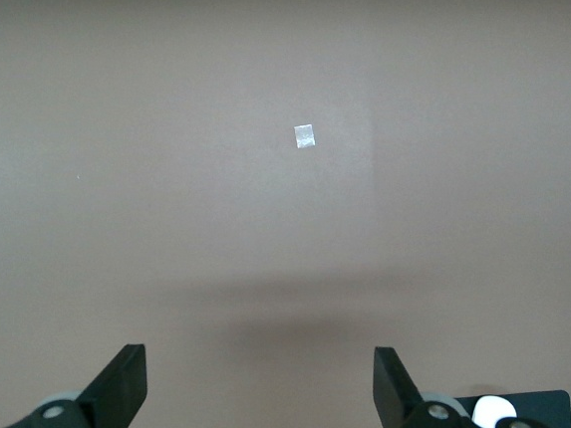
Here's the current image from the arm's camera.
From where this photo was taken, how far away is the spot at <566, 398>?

Depth: 0.53 metres.

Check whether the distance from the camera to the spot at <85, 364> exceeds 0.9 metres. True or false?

false

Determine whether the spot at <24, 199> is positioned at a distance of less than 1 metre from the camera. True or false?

true

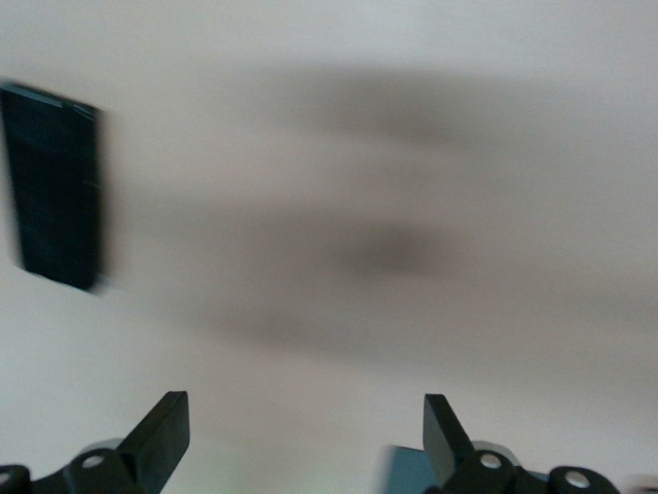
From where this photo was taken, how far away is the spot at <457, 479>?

Depth: 0.10 metres.

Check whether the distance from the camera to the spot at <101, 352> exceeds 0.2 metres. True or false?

true

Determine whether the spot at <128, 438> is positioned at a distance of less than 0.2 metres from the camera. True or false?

true

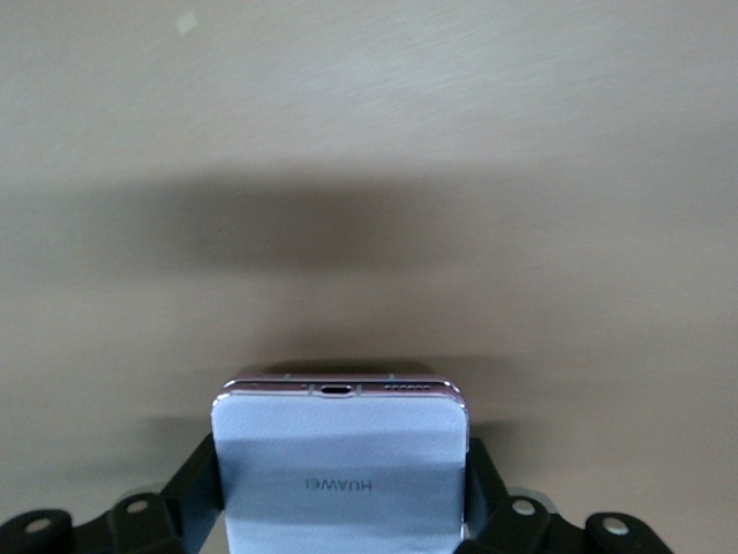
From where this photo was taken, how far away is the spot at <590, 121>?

Depth: 0.12 metres.

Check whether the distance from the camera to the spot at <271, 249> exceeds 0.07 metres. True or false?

true

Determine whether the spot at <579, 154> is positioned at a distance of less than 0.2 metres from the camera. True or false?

true

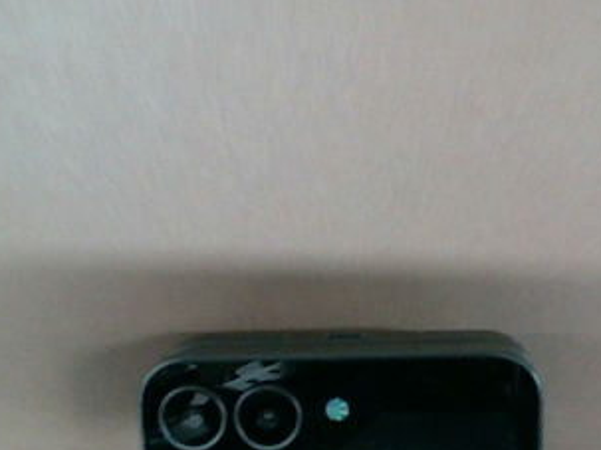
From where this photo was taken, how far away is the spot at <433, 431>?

Depth: 0.13 metres.

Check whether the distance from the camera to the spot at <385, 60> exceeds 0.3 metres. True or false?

false

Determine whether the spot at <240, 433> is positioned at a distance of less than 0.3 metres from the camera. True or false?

true

